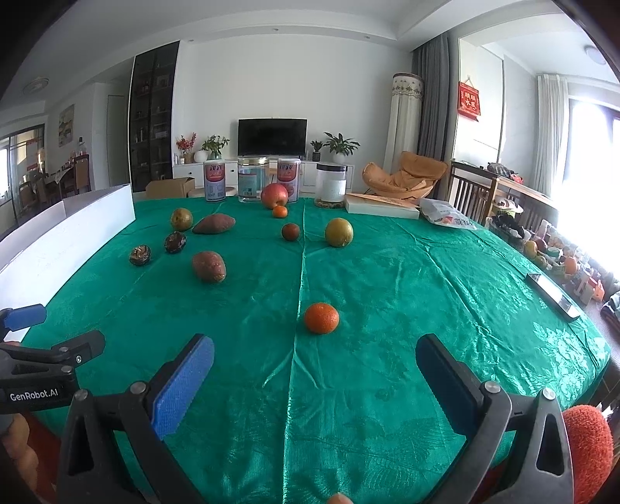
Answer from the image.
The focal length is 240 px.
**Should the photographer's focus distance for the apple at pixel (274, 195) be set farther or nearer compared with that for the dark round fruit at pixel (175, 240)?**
farther

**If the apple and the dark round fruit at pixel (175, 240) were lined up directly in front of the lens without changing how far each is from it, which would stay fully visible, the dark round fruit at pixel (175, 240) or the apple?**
the dark round fruit

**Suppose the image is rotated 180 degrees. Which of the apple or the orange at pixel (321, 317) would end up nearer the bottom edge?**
the apple

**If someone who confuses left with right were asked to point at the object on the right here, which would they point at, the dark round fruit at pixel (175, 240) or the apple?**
the dark round fruit

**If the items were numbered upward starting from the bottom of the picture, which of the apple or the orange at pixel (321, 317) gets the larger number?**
the apple

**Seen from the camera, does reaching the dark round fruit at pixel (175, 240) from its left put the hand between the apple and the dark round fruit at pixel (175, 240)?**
no

